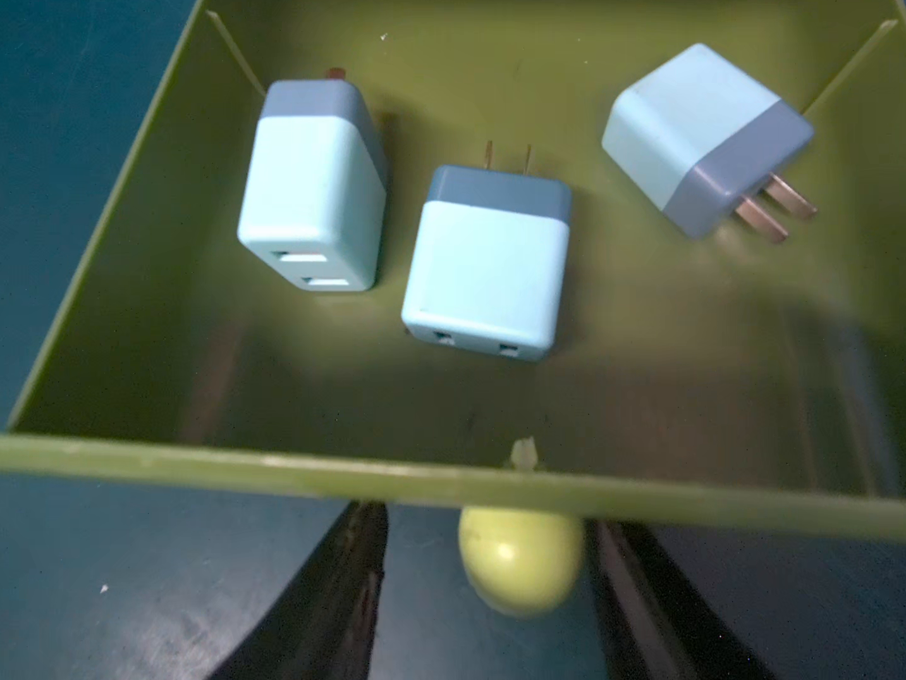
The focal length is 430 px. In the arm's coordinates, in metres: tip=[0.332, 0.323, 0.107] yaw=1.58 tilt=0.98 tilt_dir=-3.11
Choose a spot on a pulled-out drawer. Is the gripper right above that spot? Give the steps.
Pulled-out drawer: at (131, 263)
Where the gripper would land: (488, 544)
Offset right in the picture ~ -0.090 m
Offset up in the picture ~ 0.054 m
Picture right, in the arm's axes = (cos(yaw), sin(yaw)) = (cos(1.58), sin(1.58)) = (-0.009, 1.000)
Picture up, in the arm's axes = (-sin(yaw), cos(yaw)) = (-1.000, -0.009)
Move = offset right * picture right + offset up * picture up = -0.090 * (-0.009, 1.000) + 0.054 * (-1.000, -0.009) = (-0.053, -0.090) m
Target = tip + move = (0.332, 0.323) + (-0.053, -0.090) = (0.279, 0.233) m
Distance to move = sqrt((-0.053)**2 + (-0.090)**2) = 0.104 m
Lined up (within 0.02 m)? 0.104 >= 0.02, so no
